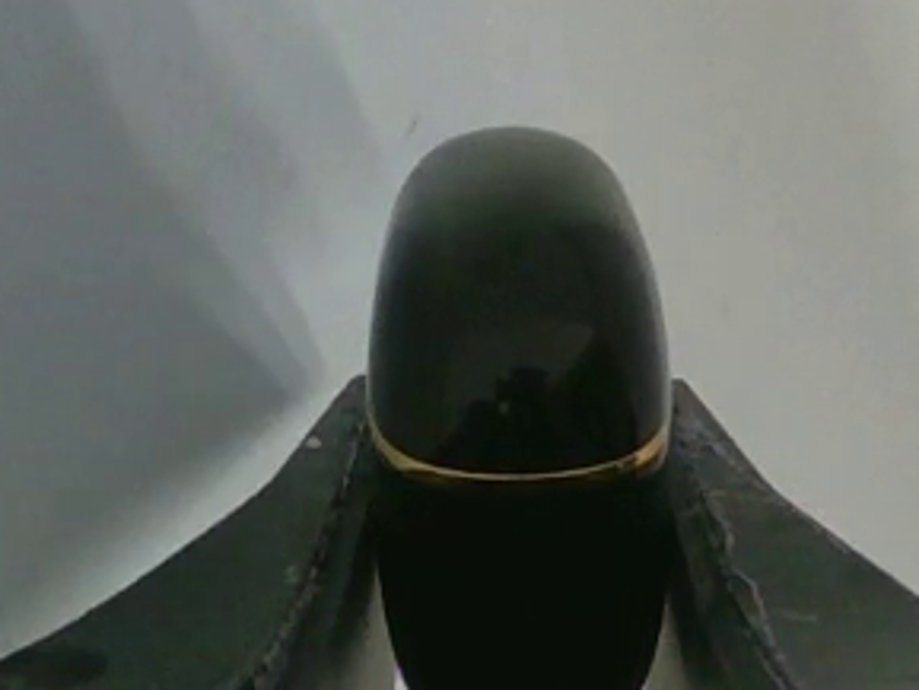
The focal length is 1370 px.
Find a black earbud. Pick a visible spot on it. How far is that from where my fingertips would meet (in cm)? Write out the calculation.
Where the fingertips would meet: pixel (532, 412), depth ~ 14.9 cm
Black earbud: pixel (513, 322), depth ~ 9.2 cm
Ahead = object depth - fingertip depth = 9.2 - 14.9 = -5.7 cm
Right of the fingertips ~ -0.1 cm
Down from the fingertips ~ -1.3 cm
Straight-line distance = sqrt(ahead**2 + right**2 + down**2) = sqrt((-5.7)**2 + (-0.1)**2 + (-1.3)**2) = 5.8 cm
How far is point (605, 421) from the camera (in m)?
0.092
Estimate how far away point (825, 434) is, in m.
0.237
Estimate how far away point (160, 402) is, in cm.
13.8
